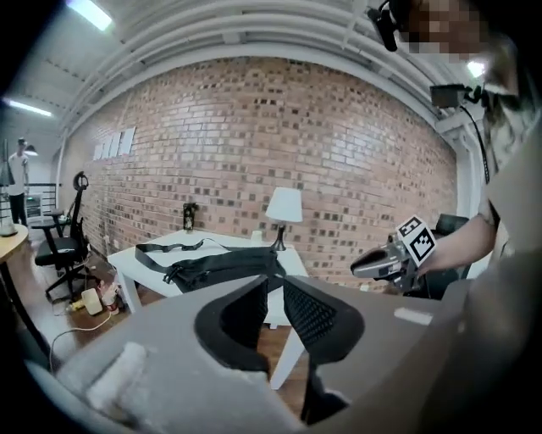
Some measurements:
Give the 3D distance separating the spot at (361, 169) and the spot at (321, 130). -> approximately 41.9 cm
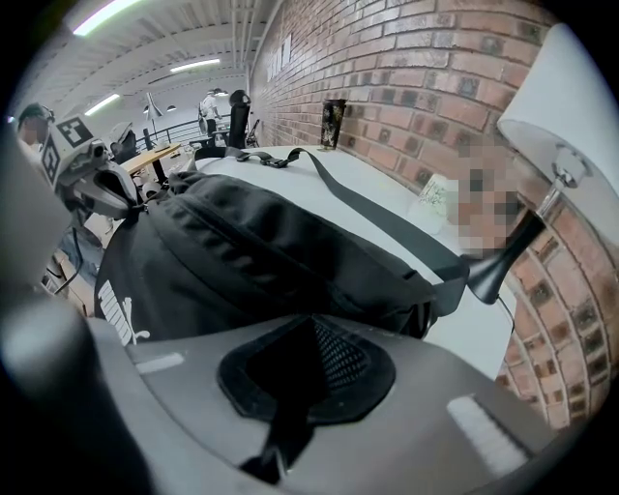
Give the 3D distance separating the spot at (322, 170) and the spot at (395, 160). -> approximately 24.6 cm
